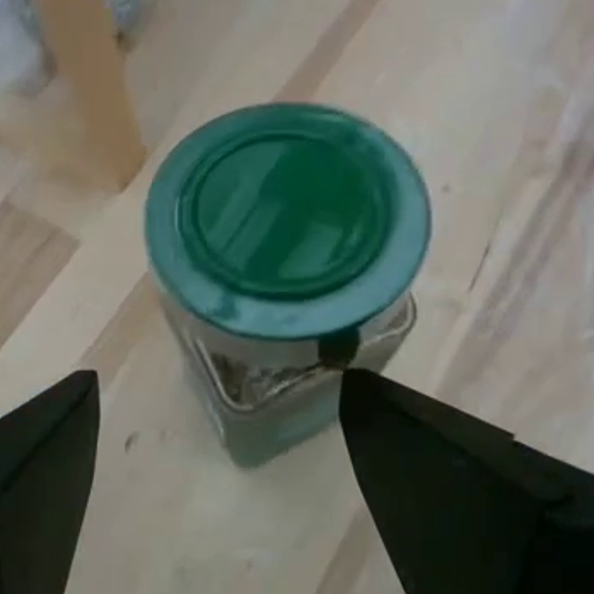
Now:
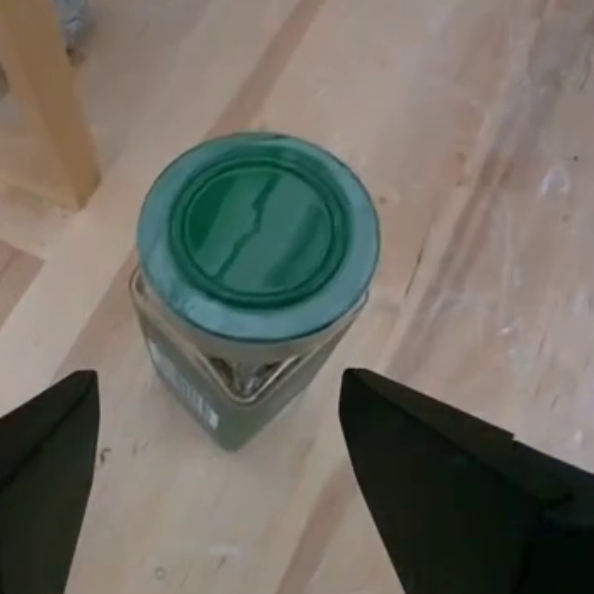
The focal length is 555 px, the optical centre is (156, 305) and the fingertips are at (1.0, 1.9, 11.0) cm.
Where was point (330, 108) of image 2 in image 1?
[393, 92]
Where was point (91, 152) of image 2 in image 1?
[134, 133]
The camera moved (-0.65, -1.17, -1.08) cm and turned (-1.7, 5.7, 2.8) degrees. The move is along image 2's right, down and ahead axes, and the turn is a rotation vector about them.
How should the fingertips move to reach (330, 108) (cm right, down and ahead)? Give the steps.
In image 1: (393, 92)
Lens distortion: small
Corrected for the turn = (393, 92) rotated by (1.7, -5.7, -2.8) degrees = (322, 71)
Parallax in y = 71 - 108 = -37 px
Pixels from centre = 71 - 305 = -234 px
Depth = (focal length * move down - pixels from centre * move ahead) / parallax = (555 * (-1.17) - (-234) * (-1.08)) / (-37) = (-649.35 - 252.72) / (-37) = -902.07 / (-37) = 24.4 cm
Right of the camera = (x - centre x) * depth / focal length = (330 - 156) * 24.4 / 555 = 7.6 cm
Down from the camera = (y - centre y) * depth / focal length = (108 - 305) * 24.4 / 555 = -8.7 cm
Offset = (right, down, depth) - fingertips = (7.6, -8.7, 24.4) - (1.0, 1.9, 11.0) = (6.6, -10.6, 13.4) cm
Would the fingertips close on that exact spot? no
